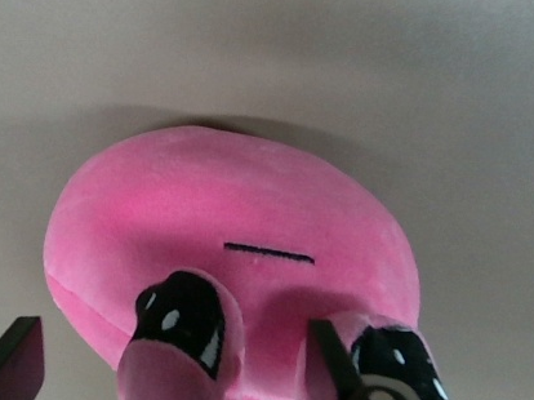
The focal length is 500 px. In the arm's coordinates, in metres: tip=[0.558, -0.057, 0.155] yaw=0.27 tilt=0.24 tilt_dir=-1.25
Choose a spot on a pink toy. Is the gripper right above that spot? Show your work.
Pink toy: pixel (199, 241)
Going straight down, the gripper lands at: (173, 352)
Error right in the picture ≈ 0.009 m
Error up in the picture ≈ 0.020 m
Picture right, in the arm's axes = (cos(yaw), sin(yaw)) = (cos(0.27), sin(0.27)) = (0.964, 0.267)
Picture up, in the arm's axes = (-sin(yaw), cos(yaw)) = (-0.267, 0.964)
Move = error right · picture right + error up · picture up = 0.009 · (0.964, 0.267) + 0.020 · (-0.267, 0.964) = (0.003, 0.022) m
Target = tip + move = (0.558, -0.057) + (0.003, 0.022) = (0.561, -0.035) m
Length of the move = √(0.003² + 0.022²) = 0.022 m
Lined up (within 0.02 m)? 0.022 ≥ 0.02, so no
